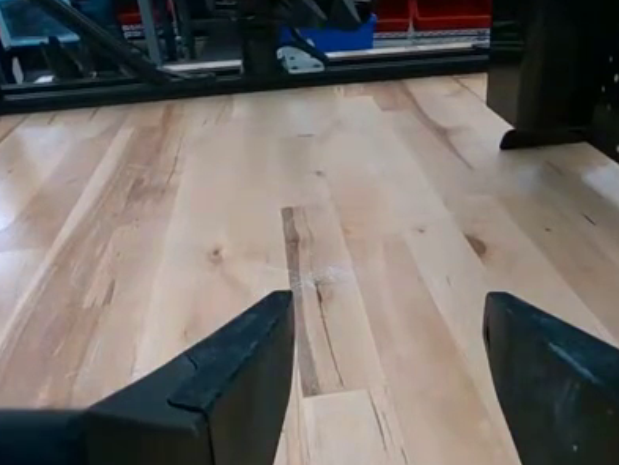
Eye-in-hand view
Q: How far does the camera sit from the spot at (495, 218)?
A: 387 millimeters.
Q: Which object has the greater depth, the spot at (114, 126) or the spot at (504, 208)?
A: The spot at (114, 126).
Q: Are the camera and the spot at (322, 123) separated by more than 1000 millimeters?
A: No.
